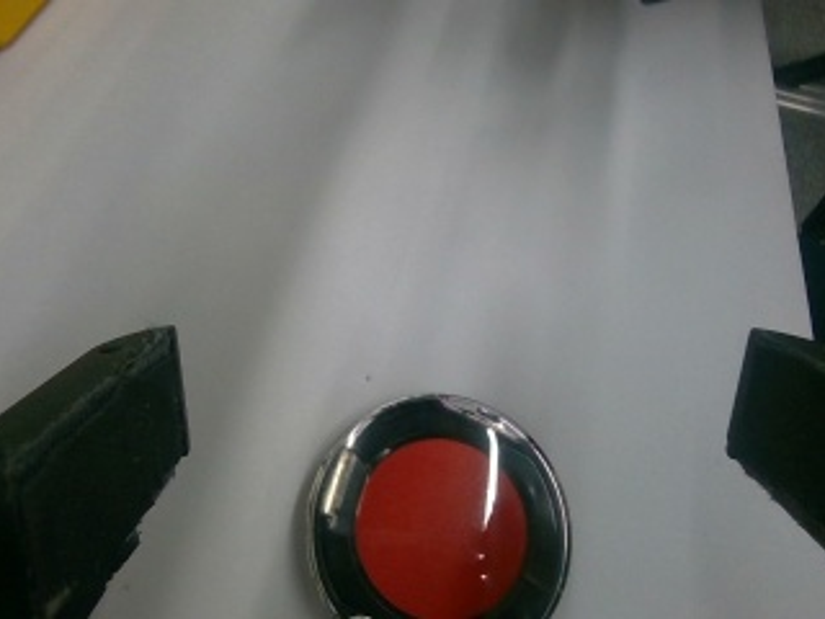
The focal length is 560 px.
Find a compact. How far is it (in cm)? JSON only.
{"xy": [439, 509], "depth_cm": 13.1}
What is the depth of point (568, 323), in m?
0.167
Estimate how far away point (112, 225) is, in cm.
16.6
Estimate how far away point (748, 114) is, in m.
0.216
